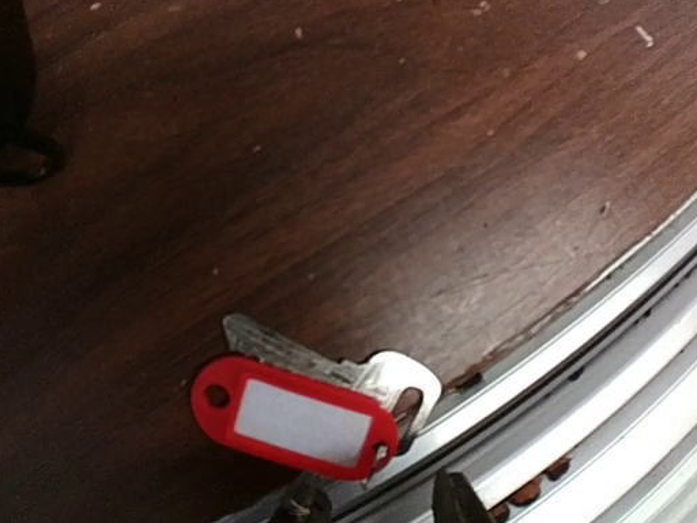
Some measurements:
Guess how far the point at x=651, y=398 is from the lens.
approximately 0.114 m
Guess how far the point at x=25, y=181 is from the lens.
approximately 0.094 m
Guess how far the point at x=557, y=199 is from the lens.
approximately 0.110 m
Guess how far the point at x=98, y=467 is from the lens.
approximately 0.097 m
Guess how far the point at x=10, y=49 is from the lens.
approximately 0.074 m
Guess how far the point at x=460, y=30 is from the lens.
approximately 0.108 m
